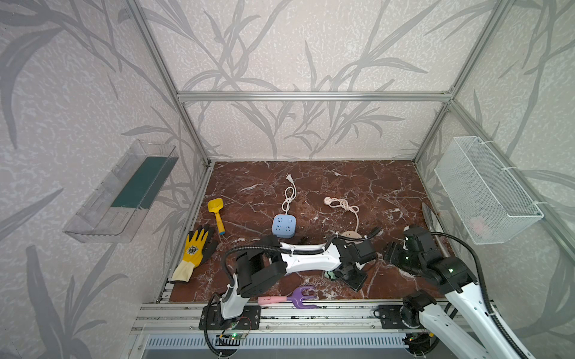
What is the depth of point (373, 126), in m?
1.125
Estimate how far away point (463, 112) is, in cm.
91.0
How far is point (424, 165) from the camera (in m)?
1.232
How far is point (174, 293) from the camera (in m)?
0.811
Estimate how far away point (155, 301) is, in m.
0.832
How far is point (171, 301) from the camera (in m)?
0.793
